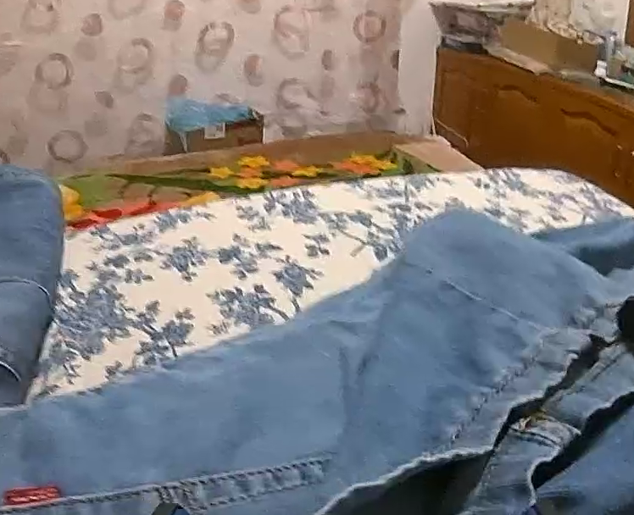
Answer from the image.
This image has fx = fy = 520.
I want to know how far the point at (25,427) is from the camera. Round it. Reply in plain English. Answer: The point at (25,427) lies at roughly 18 centimetres from the camera.
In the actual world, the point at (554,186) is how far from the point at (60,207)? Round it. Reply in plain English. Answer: The distance from the point at (554,186) to the point at (60,207) is 49 centimetres.
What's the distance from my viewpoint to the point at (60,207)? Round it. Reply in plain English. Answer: The point at (60,207) has a depth from the camera of 40 centimetres.
